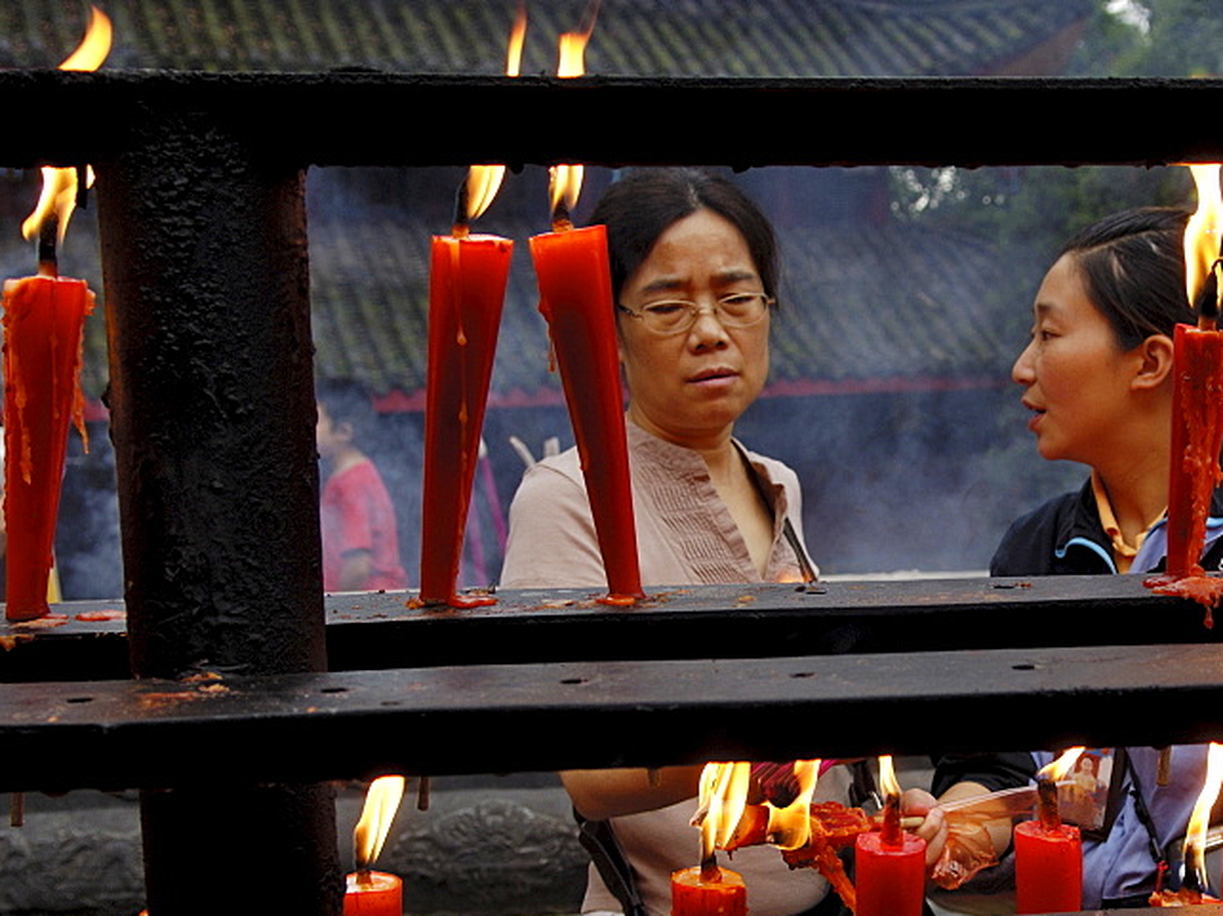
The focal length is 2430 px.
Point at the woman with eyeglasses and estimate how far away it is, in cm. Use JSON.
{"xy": [679, 536], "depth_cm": 210.4}
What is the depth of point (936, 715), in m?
1.255
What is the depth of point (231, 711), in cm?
122.5
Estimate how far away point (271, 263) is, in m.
1.265
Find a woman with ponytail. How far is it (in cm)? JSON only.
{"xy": [1143, 819], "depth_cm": 196.6}
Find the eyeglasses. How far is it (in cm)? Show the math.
Location: (696, 311)
Endpoints: (618, 309), (774, 303)
Apparent size = √((774 − 618)² + (309 − 303)²) = 156 px
Physical size ≈ 13.5 cm
Distance from the camera = focal length × physical size ÷ apparent size = 2430 × 13.5 ÷ 156 = 210.3 cm
